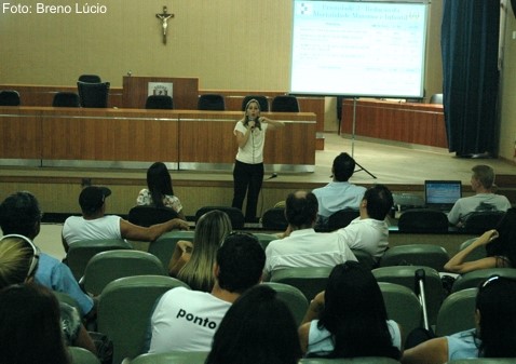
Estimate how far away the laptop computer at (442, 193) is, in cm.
801.6
